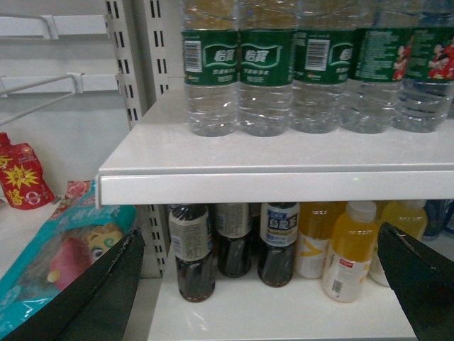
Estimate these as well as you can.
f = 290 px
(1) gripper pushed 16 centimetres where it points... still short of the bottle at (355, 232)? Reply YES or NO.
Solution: YES
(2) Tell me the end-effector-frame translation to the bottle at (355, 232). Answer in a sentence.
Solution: The TCP reaches the bottle at (355, 232) after a tool-frame translation of 17.5 centimetres to the right, 21.7 centimetres down and 24.5 centimetres forward.
